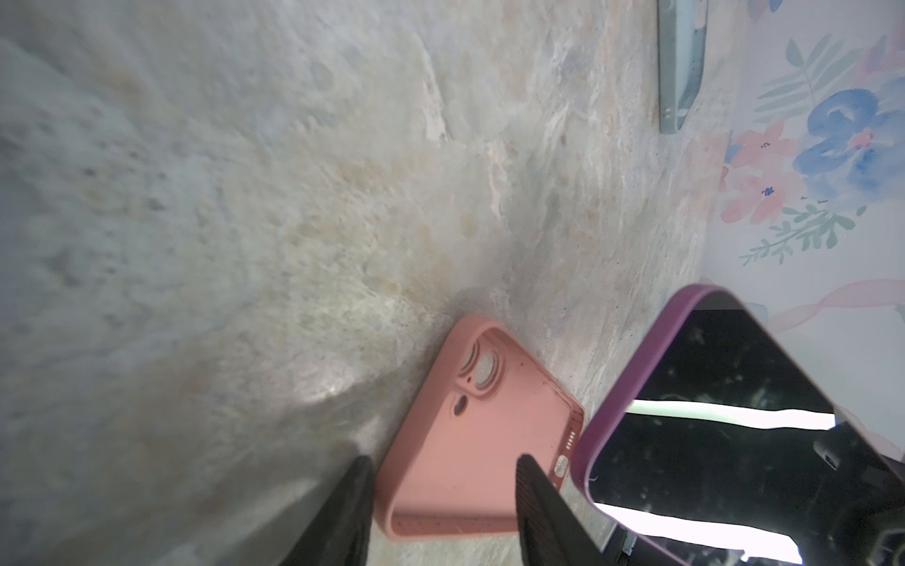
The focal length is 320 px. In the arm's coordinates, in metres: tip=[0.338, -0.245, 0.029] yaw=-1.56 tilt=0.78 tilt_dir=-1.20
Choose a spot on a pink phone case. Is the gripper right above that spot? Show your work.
Pink phone case: at (448, 470)
Spot straight below the gripper: (421, 455)
Gap right in the image ~ 0.020 m
Gap up in the image ~ -0.021 m
Image right, in the arm's axes = (cos(yaw), sin(yaw)) = (cos(-1.56), sin(-1.56)) = (0.011, -1.000)
Image up, in the arm's axes = (-sin(yaw), cos(yaw)) = (1.000, 0.011)
Move = gap right * image right + gap up * image up = 0.020 * (0.011, -1.000) + (-0.021) * (1.000, 0.011) = (-0.021, -0.020) m
Goal = tip + move = (0.338, -0.245) + (-0.021, -0.020) = (0.317, -0.265) m
Length of the move = sqrt((-0.021)**2 + (-0.020)**2) = 0.029 m
Lined up (within 0.02 m)? 0.029 >= 0.02, so no
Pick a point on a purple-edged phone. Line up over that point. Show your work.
Purple-edged phone: at (721, 458)
Spot straight below the gripper: (421, 455)
Gap right in the image ~ 0.066 m
Gap up in the image ~ 0.001 m
Image right, in the arm's axes = (cos(yaw), sin(yaw)) = (cos(-1.56), sin(-1.56)) = (0.011, -1.000)
Image up, in the arm's axes = (-sin(yaw), cos(yaw)) = (1.000, 0.011)
Move = gap right * image right + gap up * image up = 0.066 * (0.011, -1.000) + 0.001 * (1.000, 0.011) = (0.002, -0.066) m
Goal = tip + move = (0.338, -0.245) + (0.002, -0.066) = (0.340, -0.311) m
Length of the move = sqrt(0.002**2 + (-0.066)**2) = 0.066 m
Lined up to begin with (within 0.02 m)? 0.066 >= 0.02, so no
